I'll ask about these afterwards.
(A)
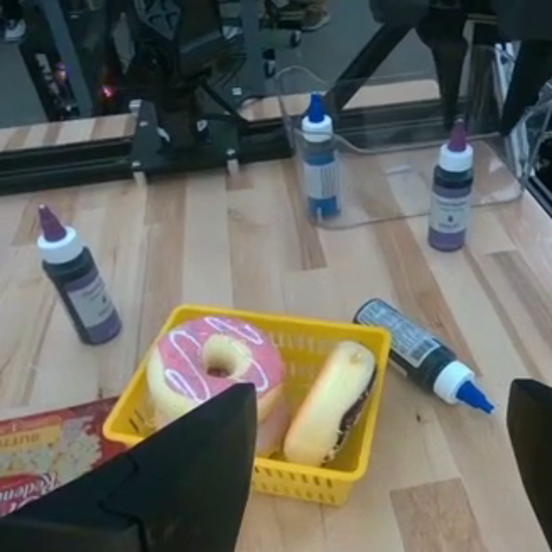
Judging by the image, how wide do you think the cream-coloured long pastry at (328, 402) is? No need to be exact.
0.03 m.
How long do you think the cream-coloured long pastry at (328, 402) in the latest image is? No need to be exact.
0.07 m.
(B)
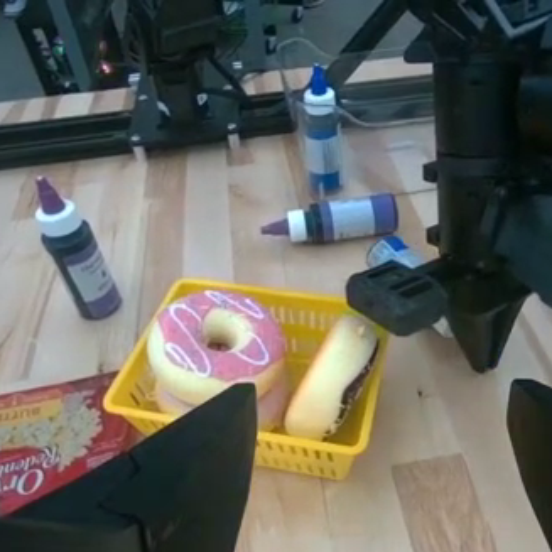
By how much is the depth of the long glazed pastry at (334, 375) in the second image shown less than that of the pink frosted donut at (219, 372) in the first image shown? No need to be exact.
0.05 m.
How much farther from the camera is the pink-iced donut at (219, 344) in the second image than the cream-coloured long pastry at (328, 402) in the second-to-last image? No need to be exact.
0.05 m.
